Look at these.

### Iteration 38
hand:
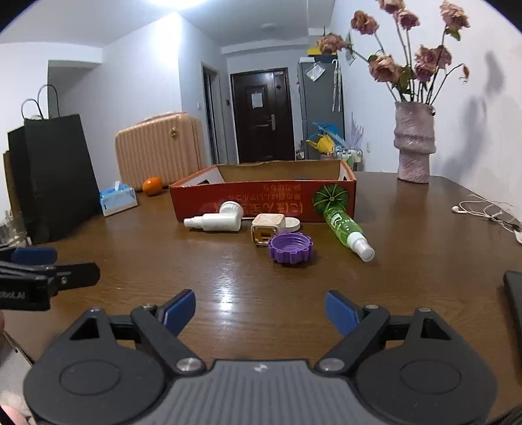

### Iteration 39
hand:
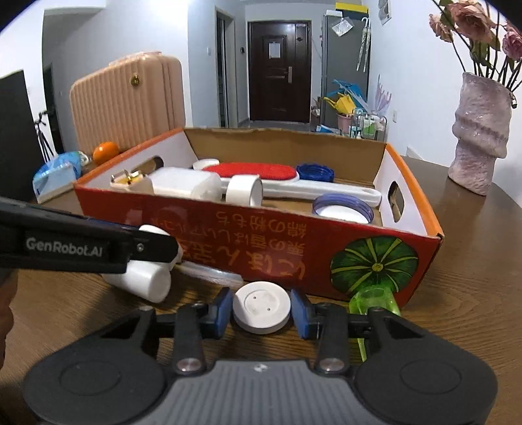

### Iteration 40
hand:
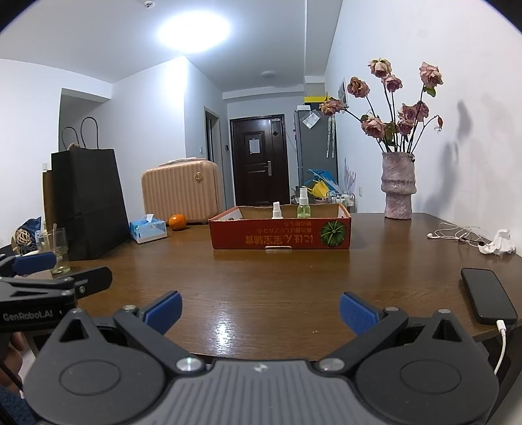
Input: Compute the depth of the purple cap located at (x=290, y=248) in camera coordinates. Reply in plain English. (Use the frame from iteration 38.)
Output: The camera is 28.9cm from the purple cap located at (x=290, y=248).
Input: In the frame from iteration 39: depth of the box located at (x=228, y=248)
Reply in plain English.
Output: The depth is 17.1cm.
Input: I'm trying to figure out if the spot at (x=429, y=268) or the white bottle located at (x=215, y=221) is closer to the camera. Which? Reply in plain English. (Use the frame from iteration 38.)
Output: The spot at (x=429, y=268) is closer to the camera.
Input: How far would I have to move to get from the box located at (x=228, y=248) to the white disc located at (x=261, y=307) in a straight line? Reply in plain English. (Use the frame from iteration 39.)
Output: I'd say 4.8cm.
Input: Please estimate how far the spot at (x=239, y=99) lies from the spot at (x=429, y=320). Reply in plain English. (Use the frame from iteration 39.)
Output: roughly 443.4cm
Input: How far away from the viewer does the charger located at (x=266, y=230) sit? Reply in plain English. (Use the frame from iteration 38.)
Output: Around 32.3cm.
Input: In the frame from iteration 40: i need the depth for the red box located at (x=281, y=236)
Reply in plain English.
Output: Looks like 53.7cm.
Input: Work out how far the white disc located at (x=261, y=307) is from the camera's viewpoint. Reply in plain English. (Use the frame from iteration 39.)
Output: Somewhere near 15.2cm.
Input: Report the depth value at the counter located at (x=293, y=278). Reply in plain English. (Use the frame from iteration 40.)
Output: About 39.7cm from the camera.
